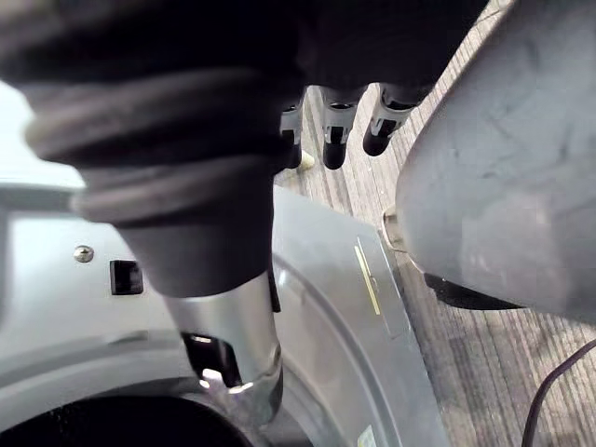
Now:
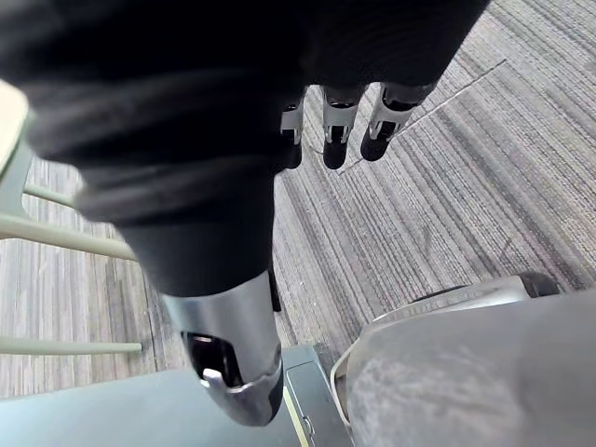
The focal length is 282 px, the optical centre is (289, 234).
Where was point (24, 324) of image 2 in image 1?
hidden
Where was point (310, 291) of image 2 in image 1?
[379, 182]
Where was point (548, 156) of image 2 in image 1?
out of view
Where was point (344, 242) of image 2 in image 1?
hidden
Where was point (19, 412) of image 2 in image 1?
hidden
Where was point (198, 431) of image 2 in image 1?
[296, 251]
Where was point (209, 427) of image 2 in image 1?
[303, 253]
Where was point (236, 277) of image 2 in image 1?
on the gripper
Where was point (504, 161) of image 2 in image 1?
out of view
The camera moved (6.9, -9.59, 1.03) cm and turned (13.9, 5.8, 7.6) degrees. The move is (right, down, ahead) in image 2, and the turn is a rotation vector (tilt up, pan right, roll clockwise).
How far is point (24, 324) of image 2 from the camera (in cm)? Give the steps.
In image 1: hidden, so can't triangulate
Depth ≈ 125.4 cm
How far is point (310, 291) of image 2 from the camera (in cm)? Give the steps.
In image 1: (379, 182)
Lens distortion: small
Corrected for the turn = (379, 182) rotated by (-13.9, -5.8, -7.6) degrees = (344, 242)
Shift in y = 242 - 291 = -49 px
Pixels from centre = 242 - 234 = 8 px
Depth = (focal length * move down - pixels from centre * move ahead) / shift = (282 * (-9.59) - 8 * 1.03) / (-49) = (-2704.38 - 8.24) / (-49) = -2712.62 / (-49) = 55.4 cm
